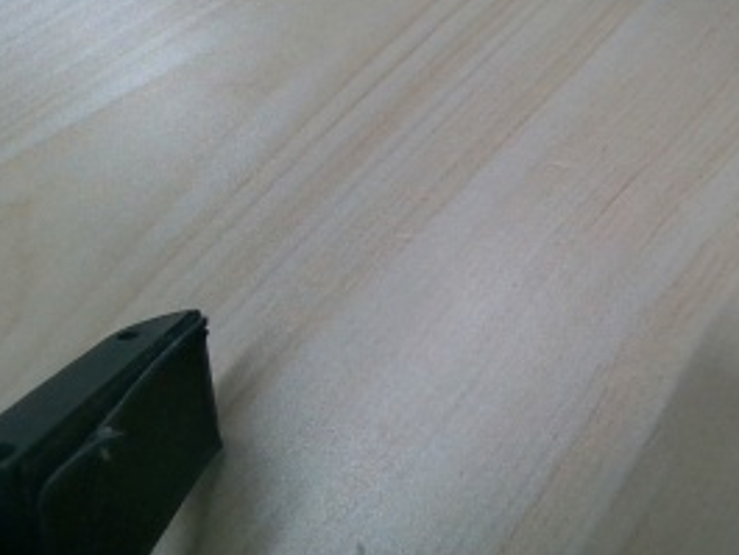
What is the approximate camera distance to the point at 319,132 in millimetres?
128

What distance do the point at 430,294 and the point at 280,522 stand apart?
1.77 inches

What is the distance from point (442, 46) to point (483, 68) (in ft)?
0.04

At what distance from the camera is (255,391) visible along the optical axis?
0.10 metres

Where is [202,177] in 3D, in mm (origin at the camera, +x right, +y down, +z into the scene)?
(-33, -20, 126)

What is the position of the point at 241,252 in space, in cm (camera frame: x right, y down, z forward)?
(-2.3, -0.5, 11.7)

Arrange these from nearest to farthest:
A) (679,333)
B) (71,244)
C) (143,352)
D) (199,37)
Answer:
(143,352) → (679,333) → (71,244) → (199,37)

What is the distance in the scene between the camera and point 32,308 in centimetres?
11.6

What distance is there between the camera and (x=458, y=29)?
5.46 inches

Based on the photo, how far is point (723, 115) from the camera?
0.396 ft

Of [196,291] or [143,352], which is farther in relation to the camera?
[196,291]

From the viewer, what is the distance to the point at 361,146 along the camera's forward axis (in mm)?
126

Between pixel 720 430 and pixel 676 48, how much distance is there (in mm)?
87

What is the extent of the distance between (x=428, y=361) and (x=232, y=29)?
0.301 feet

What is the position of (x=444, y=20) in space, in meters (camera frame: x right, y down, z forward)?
(0.018, -0.059, 0.140)

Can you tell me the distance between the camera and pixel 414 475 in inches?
3.74

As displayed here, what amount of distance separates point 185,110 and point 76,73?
2.8cm

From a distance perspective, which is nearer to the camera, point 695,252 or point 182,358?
point 182,358

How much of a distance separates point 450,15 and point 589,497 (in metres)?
0.11

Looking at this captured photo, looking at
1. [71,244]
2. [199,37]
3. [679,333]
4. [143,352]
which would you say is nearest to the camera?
[143,352]

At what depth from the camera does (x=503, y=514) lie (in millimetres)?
91

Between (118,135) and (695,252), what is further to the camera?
(118,135)

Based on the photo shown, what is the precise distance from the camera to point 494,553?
3.48 inches
